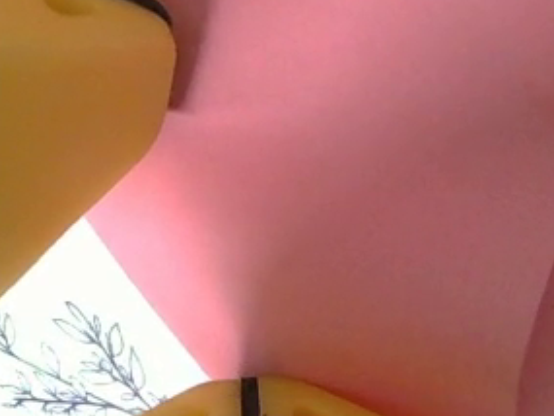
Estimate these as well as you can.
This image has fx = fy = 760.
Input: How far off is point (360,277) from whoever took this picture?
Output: Around 0.082 m.
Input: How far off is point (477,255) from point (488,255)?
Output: Around 0.001 m.
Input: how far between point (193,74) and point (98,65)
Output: Around 0.018 m.
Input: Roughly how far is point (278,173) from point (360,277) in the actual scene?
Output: Around 0.014 m.
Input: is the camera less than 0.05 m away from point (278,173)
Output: No.
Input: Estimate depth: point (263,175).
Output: Around 0.083 m.
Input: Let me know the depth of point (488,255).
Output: Around 0.076 m.
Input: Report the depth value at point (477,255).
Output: Around 0.077 m.
